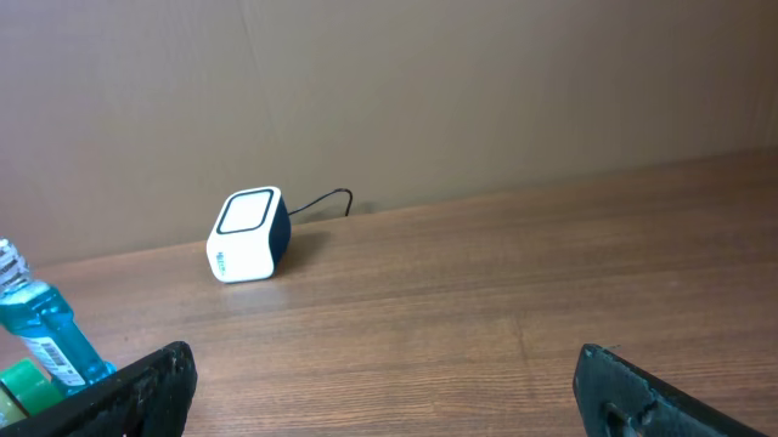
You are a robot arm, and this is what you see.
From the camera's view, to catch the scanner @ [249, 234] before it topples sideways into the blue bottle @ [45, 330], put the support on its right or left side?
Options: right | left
left

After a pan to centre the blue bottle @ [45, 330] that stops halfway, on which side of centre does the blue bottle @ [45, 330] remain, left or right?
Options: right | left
left

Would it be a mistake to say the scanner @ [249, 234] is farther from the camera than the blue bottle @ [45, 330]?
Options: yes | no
no

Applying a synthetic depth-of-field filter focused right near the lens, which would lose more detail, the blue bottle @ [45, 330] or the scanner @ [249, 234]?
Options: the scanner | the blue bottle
the scanner

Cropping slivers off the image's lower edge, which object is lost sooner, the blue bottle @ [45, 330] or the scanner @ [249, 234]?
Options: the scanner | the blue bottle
the blue bottle

